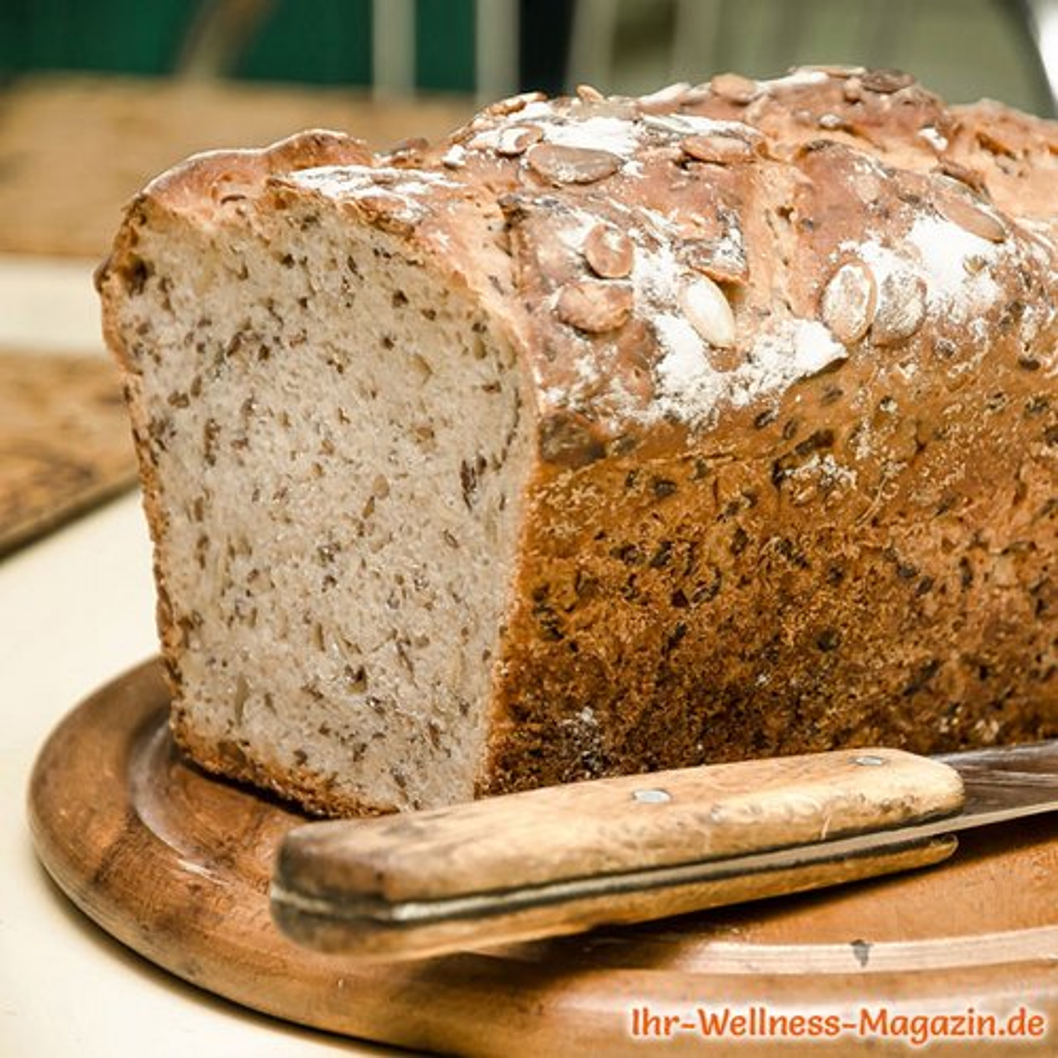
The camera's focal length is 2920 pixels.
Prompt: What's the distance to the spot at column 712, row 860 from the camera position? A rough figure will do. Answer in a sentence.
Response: Along the camera's viewing axis, the spot at column 712, row 860 is 49 cm out.

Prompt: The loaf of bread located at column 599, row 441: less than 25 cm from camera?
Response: nope

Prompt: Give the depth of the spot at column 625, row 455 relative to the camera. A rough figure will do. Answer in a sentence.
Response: Relative to the camera, the spot at column 625, row 455 sits at a depth of 51 cm.

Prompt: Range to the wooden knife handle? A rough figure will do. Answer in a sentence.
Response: Along the camera's viewing axis, the wooden knife handle is 47 cm out.

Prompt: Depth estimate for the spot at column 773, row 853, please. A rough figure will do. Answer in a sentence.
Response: The spot at column 773, row 853 is at a depth of 49 cm.

